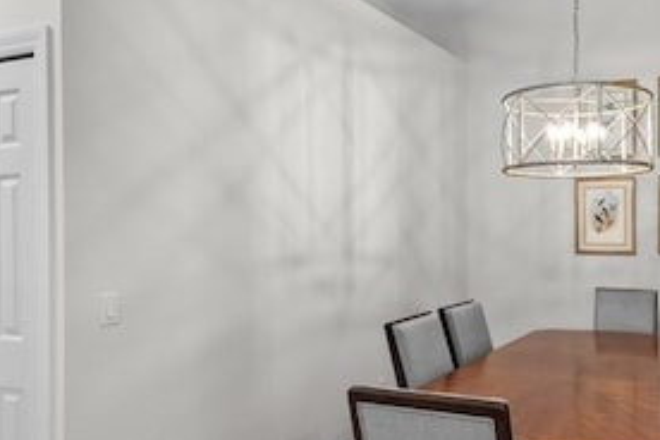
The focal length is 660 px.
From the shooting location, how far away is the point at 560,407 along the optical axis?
6.61 ft

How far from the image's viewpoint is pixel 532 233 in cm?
474

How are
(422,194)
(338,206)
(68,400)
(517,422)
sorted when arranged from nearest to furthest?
(517,422)
(68,400)
(338,206)
(422,194)

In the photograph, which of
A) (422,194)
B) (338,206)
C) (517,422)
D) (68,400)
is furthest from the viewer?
(422,194)

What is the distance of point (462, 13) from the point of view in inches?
200

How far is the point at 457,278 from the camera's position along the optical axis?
497cm

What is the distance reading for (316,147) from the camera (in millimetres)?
3543

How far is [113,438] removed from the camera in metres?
2.53

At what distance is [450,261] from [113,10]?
9.79ft

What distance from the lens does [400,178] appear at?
14.0ft

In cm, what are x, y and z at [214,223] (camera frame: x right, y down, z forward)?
(-44, 2, 294)

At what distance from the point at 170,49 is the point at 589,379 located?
2.06 metres

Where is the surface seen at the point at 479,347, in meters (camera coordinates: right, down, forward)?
(0.75, 0.64, 3.17)

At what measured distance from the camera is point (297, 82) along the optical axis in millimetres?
3416

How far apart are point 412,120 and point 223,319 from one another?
205cm

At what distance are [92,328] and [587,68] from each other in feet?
11.9

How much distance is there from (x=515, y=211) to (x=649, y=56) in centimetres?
146

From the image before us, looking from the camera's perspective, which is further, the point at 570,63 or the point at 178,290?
the point at 570,63

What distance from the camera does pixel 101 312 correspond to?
8.22ft

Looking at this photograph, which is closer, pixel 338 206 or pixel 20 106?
pixel 20 106

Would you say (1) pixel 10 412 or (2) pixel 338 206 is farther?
(2) pixel 338 206

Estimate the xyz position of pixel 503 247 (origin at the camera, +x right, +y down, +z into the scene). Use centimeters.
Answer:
(134, 21, 486)

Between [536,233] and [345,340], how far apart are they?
1.85 m
